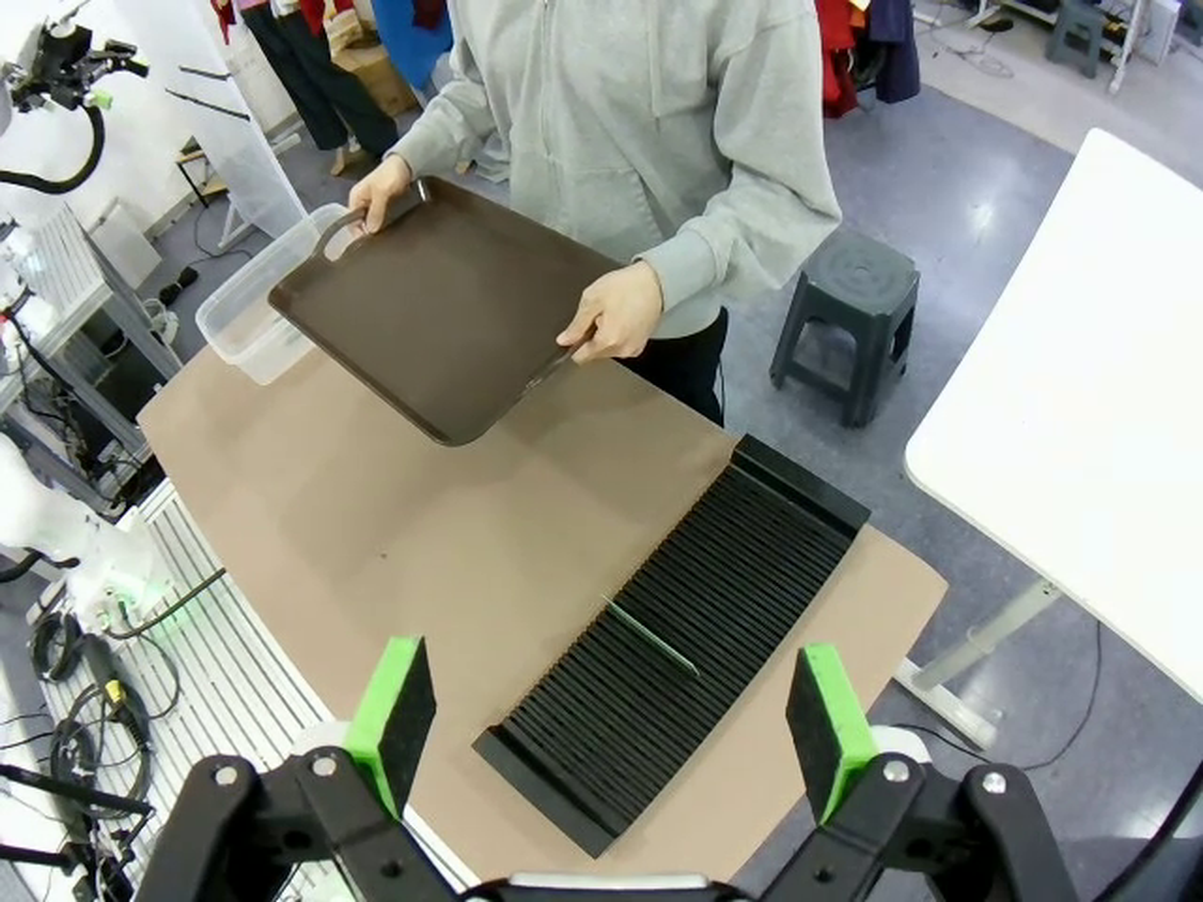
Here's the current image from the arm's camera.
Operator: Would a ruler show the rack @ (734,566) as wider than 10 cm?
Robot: Yes.
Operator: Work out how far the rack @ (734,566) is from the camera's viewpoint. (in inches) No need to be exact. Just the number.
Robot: 29
